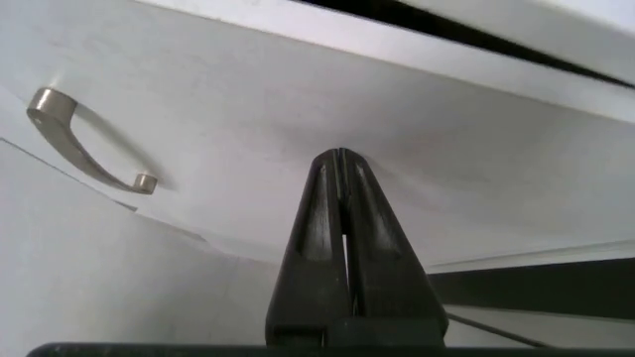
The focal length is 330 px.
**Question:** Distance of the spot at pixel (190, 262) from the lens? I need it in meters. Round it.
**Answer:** 0.80 m

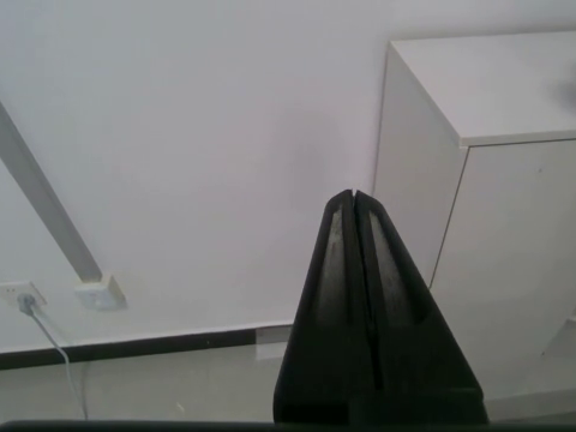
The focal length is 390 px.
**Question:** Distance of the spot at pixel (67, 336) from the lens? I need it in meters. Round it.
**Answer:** 0.99 m

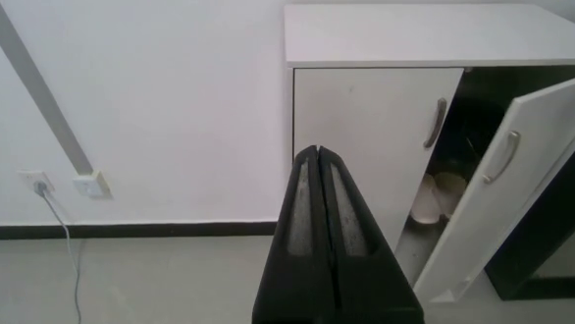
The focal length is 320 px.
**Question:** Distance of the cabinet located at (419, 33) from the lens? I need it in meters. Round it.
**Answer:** 0.52 m

